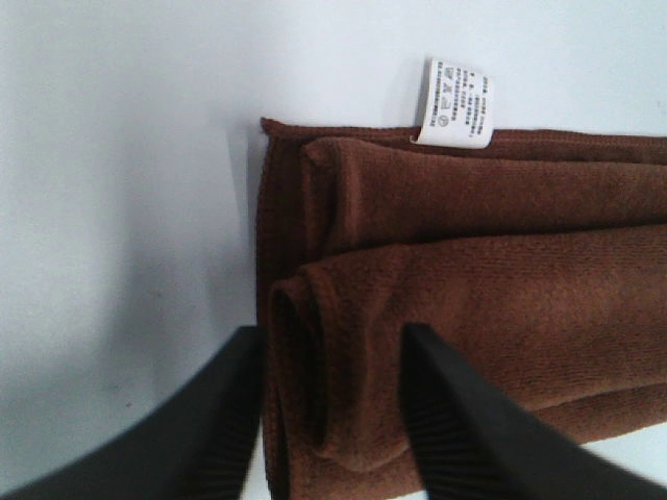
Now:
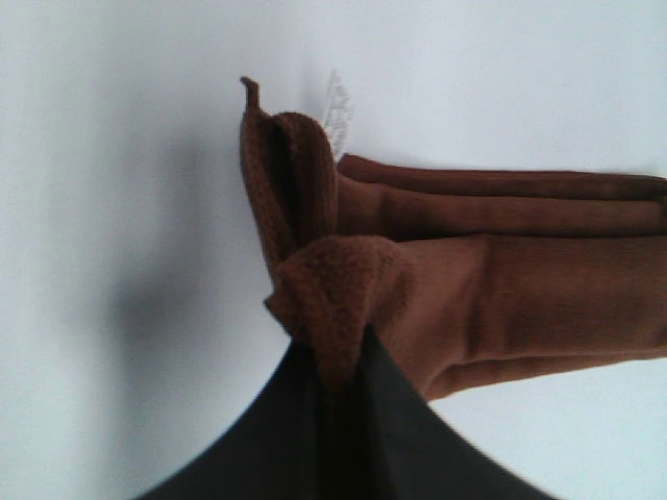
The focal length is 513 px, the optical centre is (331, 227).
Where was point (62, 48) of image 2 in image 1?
out of view
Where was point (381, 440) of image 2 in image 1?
on the gripper
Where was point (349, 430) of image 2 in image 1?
on the gripper
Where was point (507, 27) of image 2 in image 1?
out of view
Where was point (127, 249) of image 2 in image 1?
[61, 268]
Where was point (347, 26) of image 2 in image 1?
out of view
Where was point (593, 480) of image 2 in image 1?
out of view
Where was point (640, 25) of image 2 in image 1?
out of view
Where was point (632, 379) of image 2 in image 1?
out of view
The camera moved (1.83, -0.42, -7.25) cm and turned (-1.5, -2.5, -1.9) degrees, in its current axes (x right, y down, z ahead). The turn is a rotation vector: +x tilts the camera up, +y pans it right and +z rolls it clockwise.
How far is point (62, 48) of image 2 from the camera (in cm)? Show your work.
In image 1: out of view, so can't triangulate
Estimated depth ≈ 20.4 cm
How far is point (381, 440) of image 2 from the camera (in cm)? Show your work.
In image 1: it moves with the camera, so can't triangulate
Estimated depth ≈ 7.3 cm
